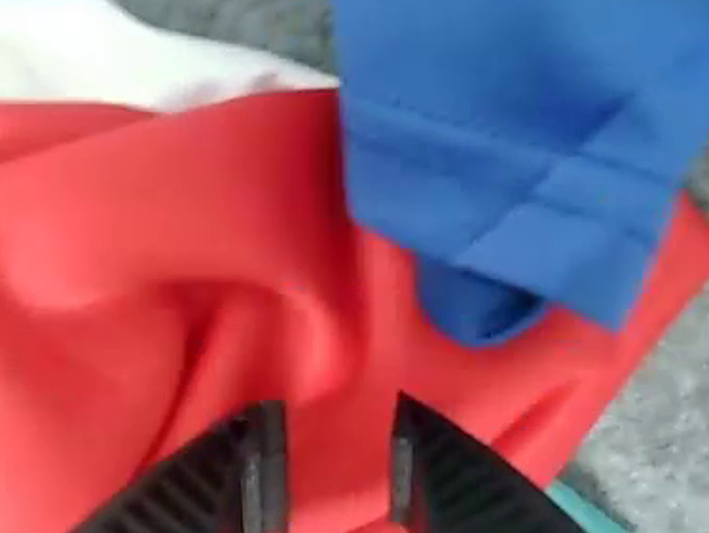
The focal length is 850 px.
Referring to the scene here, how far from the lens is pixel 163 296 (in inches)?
4.59

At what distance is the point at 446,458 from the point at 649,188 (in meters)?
0.051

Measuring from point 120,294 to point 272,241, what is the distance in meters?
0.021

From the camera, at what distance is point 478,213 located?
13.1 centimetres

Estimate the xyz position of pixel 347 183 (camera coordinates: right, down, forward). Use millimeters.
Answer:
(-1, -13, 135)

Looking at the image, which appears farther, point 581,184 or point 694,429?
point 694,429

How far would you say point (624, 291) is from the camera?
0.432 feet

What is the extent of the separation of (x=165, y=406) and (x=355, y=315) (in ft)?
0.110

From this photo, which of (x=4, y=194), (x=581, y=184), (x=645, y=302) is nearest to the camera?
(x=4, y=194)

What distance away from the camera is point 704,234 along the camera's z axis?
15.8cm

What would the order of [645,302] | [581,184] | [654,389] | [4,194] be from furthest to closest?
[654,389]
[645,302]
[581,184]
[4,194]

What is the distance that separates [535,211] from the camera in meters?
0.130

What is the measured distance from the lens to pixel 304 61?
0.158 meters

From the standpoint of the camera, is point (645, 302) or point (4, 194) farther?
point (645, 302)

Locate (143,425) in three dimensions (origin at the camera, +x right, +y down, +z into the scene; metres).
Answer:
(-0.029, 0.022, 0.116)

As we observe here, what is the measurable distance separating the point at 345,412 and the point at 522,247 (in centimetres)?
3.7

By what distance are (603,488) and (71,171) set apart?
0.141 meters

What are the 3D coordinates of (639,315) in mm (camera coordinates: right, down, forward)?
(51, 9, 153)

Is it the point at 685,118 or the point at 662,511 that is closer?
the point at 685,118

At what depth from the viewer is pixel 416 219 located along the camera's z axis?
132mm

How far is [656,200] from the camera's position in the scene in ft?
0.421

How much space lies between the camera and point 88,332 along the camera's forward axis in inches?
4.34

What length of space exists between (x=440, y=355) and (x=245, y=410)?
3.4 centimetres
